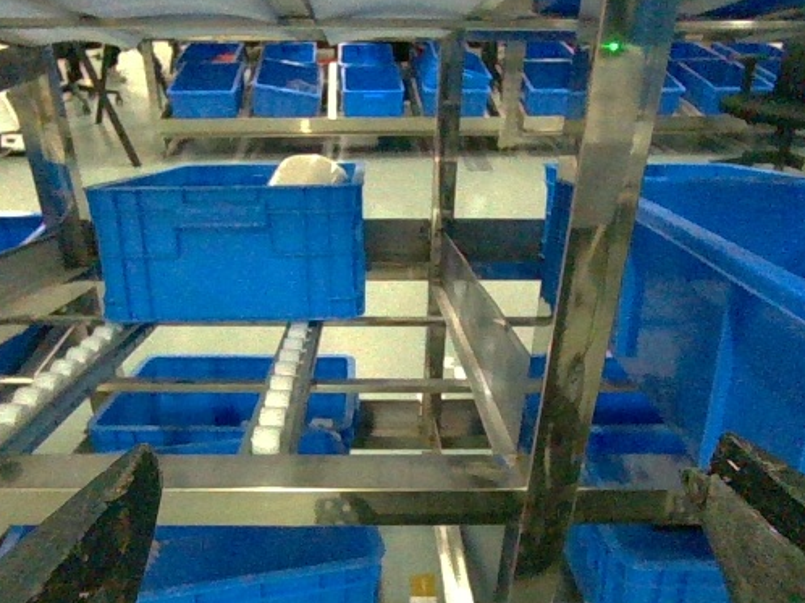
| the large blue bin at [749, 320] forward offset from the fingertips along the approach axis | 26.9 cm |
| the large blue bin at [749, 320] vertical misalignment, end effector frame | 13.4 cm down |
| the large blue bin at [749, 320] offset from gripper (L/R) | 21.8 cm to the right |
